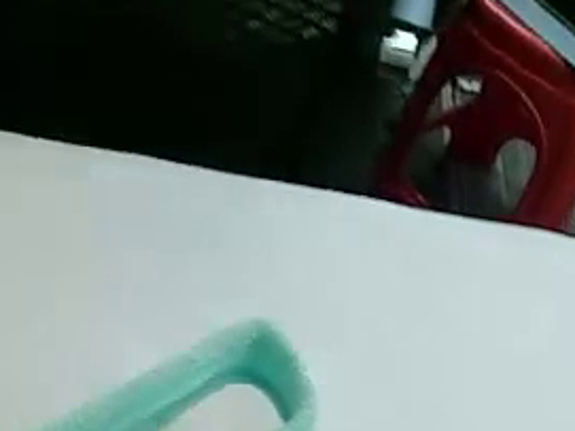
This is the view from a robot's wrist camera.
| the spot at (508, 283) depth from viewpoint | 0.512 m |
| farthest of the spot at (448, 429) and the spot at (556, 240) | The spot at (556, 240) |
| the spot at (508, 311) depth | 0.499 m |
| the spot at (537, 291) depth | 0.513 m |
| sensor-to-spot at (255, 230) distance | 0.501 m |
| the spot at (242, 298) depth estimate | 0.468 m |
